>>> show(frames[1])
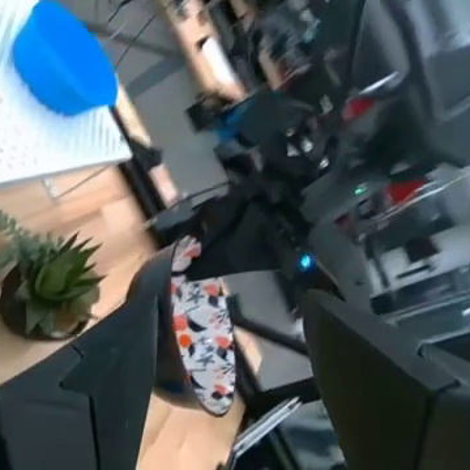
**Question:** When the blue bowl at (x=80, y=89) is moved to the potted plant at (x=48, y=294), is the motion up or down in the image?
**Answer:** down

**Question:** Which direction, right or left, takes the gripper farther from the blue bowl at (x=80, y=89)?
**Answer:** right

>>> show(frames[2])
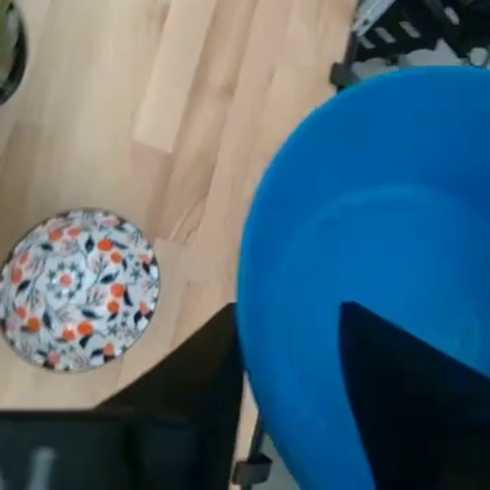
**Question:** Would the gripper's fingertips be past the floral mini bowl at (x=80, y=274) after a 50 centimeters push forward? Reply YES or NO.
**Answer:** YES

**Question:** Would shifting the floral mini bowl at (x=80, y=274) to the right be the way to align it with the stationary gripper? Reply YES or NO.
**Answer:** YES

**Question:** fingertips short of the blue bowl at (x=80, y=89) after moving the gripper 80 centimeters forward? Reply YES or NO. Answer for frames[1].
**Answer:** NO

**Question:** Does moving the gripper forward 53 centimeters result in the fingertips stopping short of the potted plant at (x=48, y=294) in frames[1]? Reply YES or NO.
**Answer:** NO

